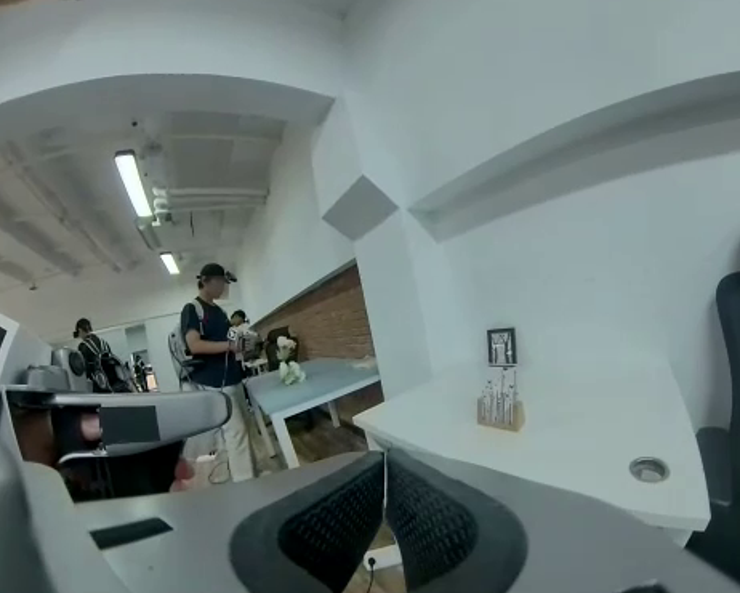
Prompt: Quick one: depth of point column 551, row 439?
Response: 0.343 metres.

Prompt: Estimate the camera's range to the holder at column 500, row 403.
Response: 0.456 metres.

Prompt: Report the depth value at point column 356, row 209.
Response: 1.107 metres.

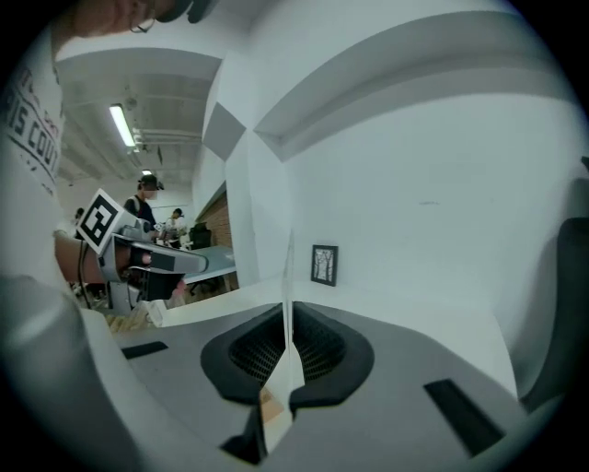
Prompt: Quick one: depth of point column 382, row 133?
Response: 0.320 metres.

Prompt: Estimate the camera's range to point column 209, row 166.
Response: 1.556 metres.

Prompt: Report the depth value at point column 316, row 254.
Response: 0.563 metres.

